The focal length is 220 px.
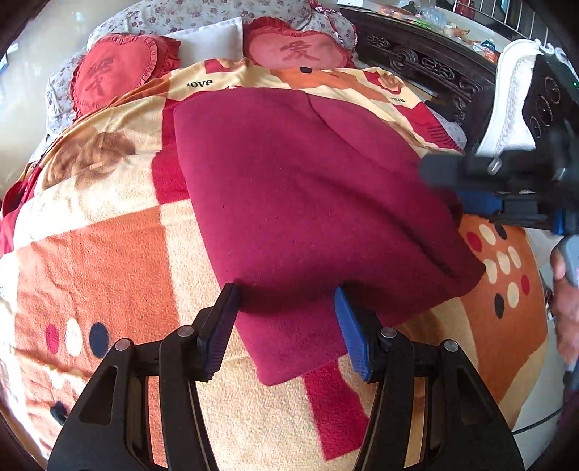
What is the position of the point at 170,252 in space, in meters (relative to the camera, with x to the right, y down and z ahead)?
(-0.097, 0.013, 0.169)

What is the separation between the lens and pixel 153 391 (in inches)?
4.38

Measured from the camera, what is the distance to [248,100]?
0.167 metres

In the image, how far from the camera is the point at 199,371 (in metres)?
0.061

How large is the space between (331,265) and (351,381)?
0.092 metres

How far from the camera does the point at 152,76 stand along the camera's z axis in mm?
389

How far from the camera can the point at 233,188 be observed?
0.461ft

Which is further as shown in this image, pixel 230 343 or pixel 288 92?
pixel 288 92

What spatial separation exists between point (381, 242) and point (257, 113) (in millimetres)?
136

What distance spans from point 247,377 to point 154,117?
0.381 meters

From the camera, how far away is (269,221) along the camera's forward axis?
13.4 cm

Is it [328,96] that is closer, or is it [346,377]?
[346,377]

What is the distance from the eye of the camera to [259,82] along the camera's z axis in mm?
367

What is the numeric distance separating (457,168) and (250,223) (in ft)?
0.393

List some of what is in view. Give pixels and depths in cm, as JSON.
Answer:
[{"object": "folded dark red garment", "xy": [308, 203], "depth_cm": 13.9}]

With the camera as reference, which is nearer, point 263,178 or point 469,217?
point 263,178

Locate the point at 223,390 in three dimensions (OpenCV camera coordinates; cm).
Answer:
(-4.5, 10.8, 12.5)

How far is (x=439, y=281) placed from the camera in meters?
0.128
